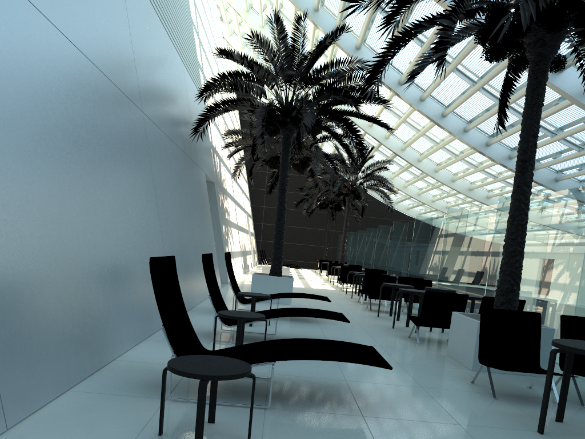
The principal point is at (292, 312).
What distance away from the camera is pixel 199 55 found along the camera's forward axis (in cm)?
1606

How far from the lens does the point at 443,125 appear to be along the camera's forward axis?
17.8 meters

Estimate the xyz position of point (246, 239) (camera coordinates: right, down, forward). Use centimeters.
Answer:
(-251, -399, 2722)

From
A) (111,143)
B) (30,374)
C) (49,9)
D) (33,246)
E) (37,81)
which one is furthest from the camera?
(111,143)

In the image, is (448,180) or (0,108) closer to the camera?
(0,108)

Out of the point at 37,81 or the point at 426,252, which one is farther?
the point at 426,252

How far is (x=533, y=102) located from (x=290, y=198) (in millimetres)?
30543

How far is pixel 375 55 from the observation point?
17.4 metres

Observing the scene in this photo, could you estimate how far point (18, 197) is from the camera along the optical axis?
145 inches

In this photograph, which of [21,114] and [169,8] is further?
[169,8]

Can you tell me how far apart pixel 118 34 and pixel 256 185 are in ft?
97.7

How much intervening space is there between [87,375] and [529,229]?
25.1ft

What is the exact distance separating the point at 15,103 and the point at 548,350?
250 inches

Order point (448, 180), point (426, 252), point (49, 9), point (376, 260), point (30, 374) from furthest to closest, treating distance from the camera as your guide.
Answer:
point (448, 180)
point (376, 260)
point (426, 252)
point (49, 9)
point (30, 374)

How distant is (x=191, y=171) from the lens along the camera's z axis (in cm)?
1168

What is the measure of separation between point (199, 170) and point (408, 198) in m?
22.2

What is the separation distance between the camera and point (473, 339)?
6.44m

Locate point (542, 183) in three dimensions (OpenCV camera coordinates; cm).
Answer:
(909, -469, 1811)

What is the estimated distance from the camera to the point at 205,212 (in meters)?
13.1

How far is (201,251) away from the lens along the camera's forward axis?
11.6m

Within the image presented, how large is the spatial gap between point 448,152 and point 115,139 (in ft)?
58.3

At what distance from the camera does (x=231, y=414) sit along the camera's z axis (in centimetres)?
391

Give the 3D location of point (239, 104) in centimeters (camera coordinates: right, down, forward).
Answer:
(-124, -481, 1152)
